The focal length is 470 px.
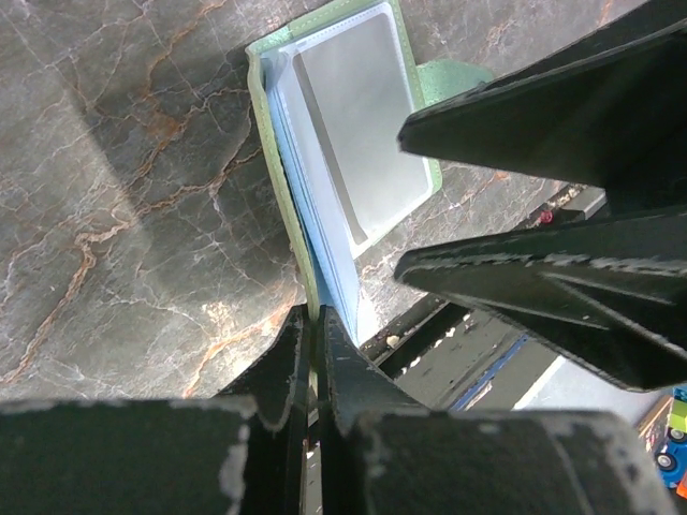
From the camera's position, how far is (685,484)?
708mm

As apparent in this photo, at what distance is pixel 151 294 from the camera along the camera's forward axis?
0.540 feet

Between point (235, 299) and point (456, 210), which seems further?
point (456, 210)

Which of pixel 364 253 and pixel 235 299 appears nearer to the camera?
pixel 235 299

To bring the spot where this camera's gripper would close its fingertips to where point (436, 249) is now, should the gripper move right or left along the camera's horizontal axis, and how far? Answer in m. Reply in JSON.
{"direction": "right", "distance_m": 0.033}

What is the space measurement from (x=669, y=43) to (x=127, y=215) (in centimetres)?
16.2

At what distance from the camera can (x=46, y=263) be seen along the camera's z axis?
14.0 centimetres

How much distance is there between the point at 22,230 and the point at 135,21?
7.3 centimetres

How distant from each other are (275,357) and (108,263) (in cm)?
8.6

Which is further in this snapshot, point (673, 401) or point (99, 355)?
point (673, 401)

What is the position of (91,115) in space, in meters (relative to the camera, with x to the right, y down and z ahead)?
(-0.078, -0.044, 0.139)

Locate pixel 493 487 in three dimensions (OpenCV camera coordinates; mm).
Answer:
(10, 15, 30)

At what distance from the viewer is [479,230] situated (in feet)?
0.952

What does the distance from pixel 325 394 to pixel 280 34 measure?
0.142 metres

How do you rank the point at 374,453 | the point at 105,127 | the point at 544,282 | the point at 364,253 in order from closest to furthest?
the point at 374,453 → the point at 544,282 → the point at 105,127 → the point at 364,253

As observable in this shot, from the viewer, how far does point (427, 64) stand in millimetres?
228

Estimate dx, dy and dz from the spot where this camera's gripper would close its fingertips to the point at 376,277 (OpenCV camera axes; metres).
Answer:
(0.026, -0.009, 0.090)

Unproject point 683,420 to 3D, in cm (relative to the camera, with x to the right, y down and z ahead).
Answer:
(49.4, 23.7, 69.4)

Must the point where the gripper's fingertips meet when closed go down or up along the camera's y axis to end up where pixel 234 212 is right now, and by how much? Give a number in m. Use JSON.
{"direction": "up", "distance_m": 0.036}

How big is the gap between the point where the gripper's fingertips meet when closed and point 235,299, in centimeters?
5.2

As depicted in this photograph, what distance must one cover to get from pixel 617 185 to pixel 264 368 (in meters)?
0.137

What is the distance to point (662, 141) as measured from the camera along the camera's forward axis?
0.480 ft

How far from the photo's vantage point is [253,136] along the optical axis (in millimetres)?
176

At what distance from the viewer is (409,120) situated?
150 millimetres

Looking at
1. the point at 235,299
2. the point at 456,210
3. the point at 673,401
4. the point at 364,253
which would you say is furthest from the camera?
the point at 673,401

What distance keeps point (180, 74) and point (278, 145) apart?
0.184 ft

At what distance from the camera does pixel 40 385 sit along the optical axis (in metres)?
0.146
